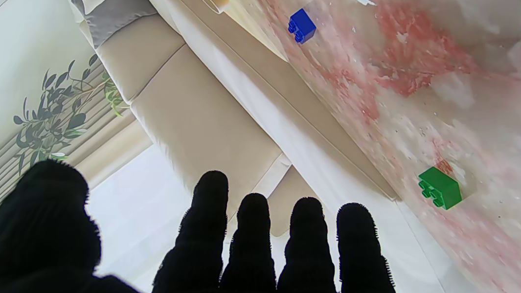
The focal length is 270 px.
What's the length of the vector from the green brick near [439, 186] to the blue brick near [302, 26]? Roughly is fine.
244 mm
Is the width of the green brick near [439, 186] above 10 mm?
yes
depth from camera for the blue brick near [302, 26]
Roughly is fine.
344 mm
